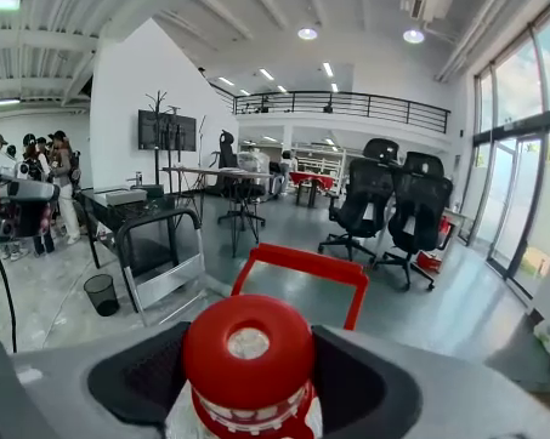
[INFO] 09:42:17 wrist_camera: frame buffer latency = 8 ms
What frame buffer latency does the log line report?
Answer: The log line reports a frame buffer latency of 8 ms.
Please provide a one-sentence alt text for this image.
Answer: A wide-angle view from a gripper shows a bright, high-ceilinged room with furniture, tall windows and a group of people on the left.
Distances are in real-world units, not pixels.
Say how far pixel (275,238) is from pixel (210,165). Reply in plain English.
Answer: approx 2.95 m
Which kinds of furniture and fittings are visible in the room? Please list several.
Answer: Office chairs, tables, a wall-mounted screen, a waste bin and a balcony railing.
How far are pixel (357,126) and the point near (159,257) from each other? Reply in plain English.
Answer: Looks like 6.32 m.
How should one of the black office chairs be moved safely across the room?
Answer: Hold it firmly by the backrest and roll it slowly on its casters, keeping clear of the nearby furniture.
